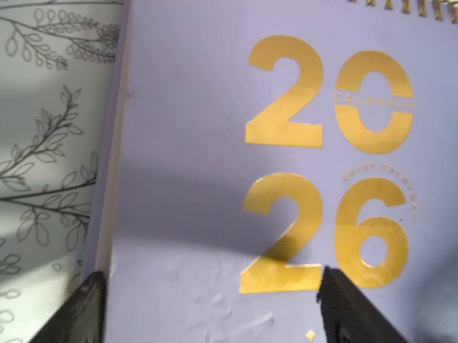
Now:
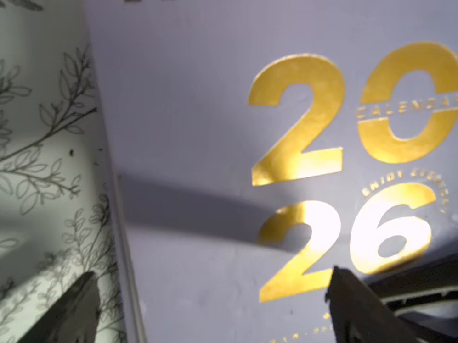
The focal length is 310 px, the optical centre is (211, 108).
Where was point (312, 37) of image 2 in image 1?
moved
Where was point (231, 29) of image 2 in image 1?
moved
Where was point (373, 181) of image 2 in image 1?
moved
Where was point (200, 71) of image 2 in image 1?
moved
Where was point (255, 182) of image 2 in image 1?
moved
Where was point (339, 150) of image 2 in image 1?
moved
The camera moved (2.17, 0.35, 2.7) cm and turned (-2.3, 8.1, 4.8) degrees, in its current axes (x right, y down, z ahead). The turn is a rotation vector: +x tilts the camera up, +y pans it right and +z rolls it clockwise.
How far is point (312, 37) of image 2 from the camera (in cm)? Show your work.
Same point in image 1: it moved, so can't triangulate
Depth ≈ 7.9 cm
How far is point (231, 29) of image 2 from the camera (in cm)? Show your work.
Same point in image 1: it moved, so can't triangulate
Depth ≈ 7.3 cm
